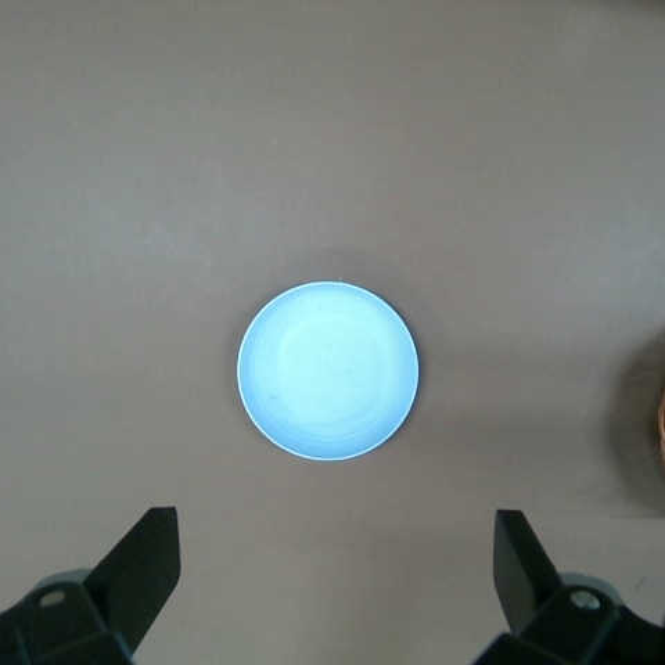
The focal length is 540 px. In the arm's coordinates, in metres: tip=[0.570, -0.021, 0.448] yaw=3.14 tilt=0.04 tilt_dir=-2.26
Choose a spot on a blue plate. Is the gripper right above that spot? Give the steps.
Blue plate: pixel (327, 369)
Spot straight below the gripper: (350, 373)
Offset right in the image ≈ -0.026 m
Offset up in the image ≈ 0.005 m
Image right, in the arm's axes = (cos(yaw), sin(yaw)) = (cos(3.14), sin(3.14)) = (-1.000, 0.002)
Image up, in the arm's axes = (-sin(yaw), cos(yaw)) = (-0.002, -1.000)
Move = offset right · image right + offset up · image up = -0.026 · (-1.000, 0.002) + 0.005 · (-0.002, -1.000) = (0.026, -0.005) m
Target = tip + move = (0.570, -0.021) + (0.026, -0.005) = (0.596, -0.026) m
Length of the move = √(0.026² + (-0.005)²) = 0.026 m
Lined up (within 0.02 m)? 0.026 ≥ 0.02, so no
